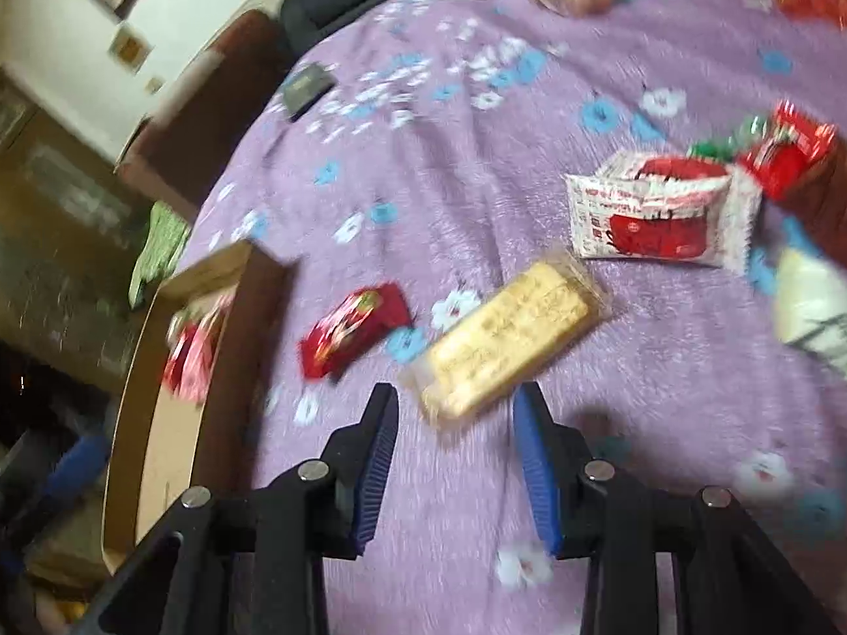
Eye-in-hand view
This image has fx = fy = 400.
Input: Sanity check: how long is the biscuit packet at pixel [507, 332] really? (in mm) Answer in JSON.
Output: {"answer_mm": 89}
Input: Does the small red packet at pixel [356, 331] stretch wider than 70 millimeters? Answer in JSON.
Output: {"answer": false}
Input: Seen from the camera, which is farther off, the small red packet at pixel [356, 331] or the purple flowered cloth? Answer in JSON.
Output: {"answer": "purple flowered cloth"}
